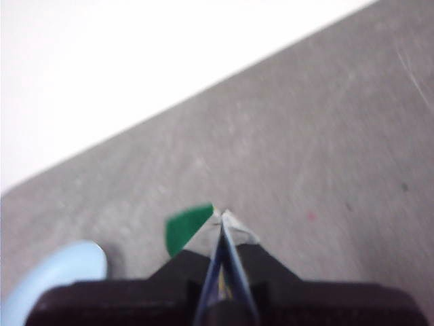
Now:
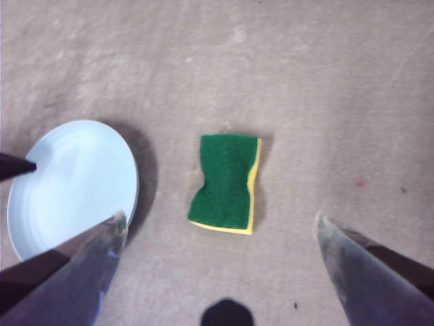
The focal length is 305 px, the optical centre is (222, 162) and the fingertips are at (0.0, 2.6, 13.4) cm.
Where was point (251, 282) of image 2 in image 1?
out of view
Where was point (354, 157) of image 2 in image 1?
[301, 201]
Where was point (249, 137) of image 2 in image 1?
[206, 207]
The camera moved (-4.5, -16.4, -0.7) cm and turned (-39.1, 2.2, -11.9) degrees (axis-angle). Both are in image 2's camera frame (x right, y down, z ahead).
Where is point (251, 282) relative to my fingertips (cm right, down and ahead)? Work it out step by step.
Match in image 1: out of view, so can't triangulate
Estimated depth ≈ 30.8 cm
Right of the camera = (x - centre x) * depth / focal length = (251 - 222) * 30.8 / 305 = 2.9 cm
Down from the camera = (y - centre y) * depth / focal length = (282 - 162) * 30.8 / 305 = 12.1 cm
Offset = (right, down, depth) - fingertips = (2.9, 12.1, 30.8) - (0.0, 2.6, 13.4) = (2.9, 9.5, 17.4) cm
Would closing now pinch that exact spot? no
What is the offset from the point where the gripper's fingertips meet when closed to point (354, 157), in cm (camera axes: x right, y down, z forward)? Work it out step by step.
Match in image 1: (301, 201)
Lens distortion: small
With the camera's turn undone = (301, 201) rotated by (39.1, -2.2, 11.9) degrees = (312, -6)
Shift in y = -6 - 157 = -163 px
Pixels from centre = -6 - 162 = -168 px
Depth = (focal length * move down - pixels from centre * move ahead) / shift = (305 * (-16.4) - (-168) * (-0.7)) / (-163) = (-5002 - 117.6) / (-163) = -5119.6 / (-163) = 31.4 cm
Right of the camera = (x - centre x) * depth / focal length = (354 - 222) * 31.4 / 305 = 13.6 cm
Down from the camera = (y - centre y) * depth / focal length = (157 - 162) * 31.4 / 305 = -0.5 cm
Offset = (right, down, depth) - fingertips = (13.6, -0.5, 31.4) - (0.0, 2.6, 13.4) = (13.6, -3.1, 18.0) cm
Would closing now pinch that exact spot? no
